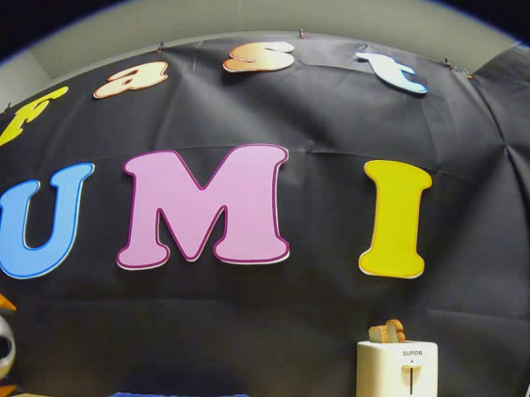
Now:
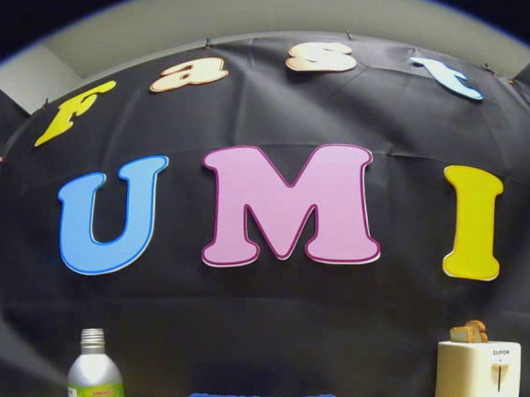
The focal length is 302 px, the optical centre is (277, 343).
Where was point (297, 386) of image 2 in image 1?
[208, 385]
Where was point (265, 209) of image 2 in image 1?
[177, 212]
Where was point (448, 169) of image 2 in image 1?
[369, 164]
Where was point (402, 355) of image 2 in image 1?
[321, 355]
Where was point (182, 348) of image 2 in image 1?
[102, 349]
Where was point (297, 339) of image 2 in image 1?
[207, 339]
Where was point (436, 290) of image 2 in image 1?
[350, 289]
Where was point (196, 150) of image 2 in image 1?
[119, 157]
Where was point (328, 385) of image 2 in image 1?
[244, 385]
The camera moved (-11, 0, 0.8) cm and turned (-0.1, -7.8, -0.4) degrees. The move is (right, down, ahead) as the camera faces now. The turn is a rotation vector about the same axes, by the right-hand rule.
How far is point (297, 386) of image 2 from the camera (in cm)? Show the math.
In image 1: (208, 385)
Lens distortion: too large to triangulate
Depth by eye ≈ 70.9 cm
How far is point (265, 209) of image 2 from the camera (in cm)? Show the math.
In image 1: (177, 212)
Lens distortion: too large to triangulate
Depth by eye ≈ 59.7 cm
